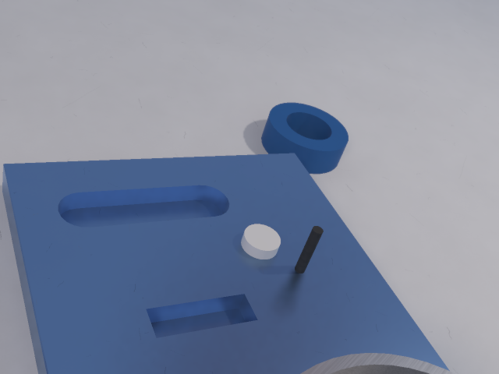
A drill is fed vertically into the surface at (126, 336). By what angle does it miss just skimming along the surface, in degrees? 90
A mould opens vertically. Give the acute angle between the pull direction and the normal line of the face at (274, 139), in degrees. 90
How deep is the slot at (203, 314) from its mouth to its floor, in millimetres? 10
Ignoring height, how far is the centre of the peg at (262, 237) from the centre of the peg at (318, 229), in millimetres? 24
